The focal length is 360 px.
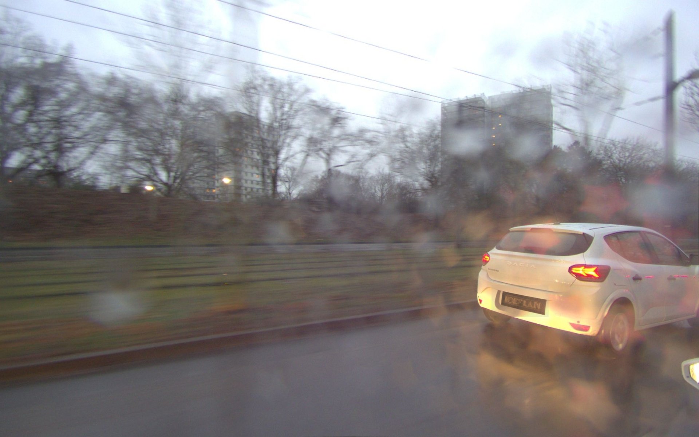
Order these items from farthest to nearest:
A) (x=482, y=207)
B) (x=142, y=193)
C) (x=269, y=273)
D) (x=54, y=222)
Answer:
(x=482, y=207) > (x=142, y=193) > (x=54, y=222) > (x=269, y=273)

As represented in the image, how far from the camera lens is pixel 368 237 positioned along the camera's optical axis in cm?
2807

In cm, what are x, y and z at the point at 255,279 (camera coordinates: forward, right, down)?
(785, -211, 123)

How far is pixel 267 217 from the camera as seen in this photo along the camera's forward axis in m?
27.0

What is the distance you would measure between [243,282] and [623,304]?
6.46 meters

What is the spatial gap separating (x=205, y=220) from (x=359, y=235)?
11.5 metres

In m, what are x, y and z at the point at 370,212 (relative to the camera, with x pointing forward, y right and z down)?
(33.00, 1.63, -0.74)

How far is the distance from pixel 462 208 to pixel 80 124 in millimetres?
37450

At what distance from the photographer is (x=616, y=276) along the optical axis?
412 centimetres

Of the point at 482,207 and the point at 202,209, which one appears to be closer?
the point at 202,209

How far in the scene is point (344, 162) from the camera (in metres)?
29.4

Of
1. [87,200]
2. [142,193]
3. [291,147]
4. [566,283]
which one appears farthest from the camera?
[291,147]

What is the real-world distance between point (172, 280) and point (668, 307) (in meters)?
8.48

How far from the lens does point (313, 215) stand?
2955cm

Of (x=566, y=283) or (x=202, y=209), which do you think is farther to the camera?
(x=202, y=209)

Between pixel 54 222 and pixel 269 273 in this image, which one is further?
pixel 54 222

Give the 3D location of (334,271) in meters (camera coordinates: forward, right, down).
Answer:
(9.25, -0.47, 1.25)

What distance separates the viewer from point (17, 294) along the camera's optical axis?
6116 mm

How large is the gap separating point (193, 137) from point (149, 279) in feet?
89.4

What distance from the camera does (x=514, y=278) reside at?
395 cm

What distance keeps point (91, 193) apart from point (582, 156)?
27.1 metres

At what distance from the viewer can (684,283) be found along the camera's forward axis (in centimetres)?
494

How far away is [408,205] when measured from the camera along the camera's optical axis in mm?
39526
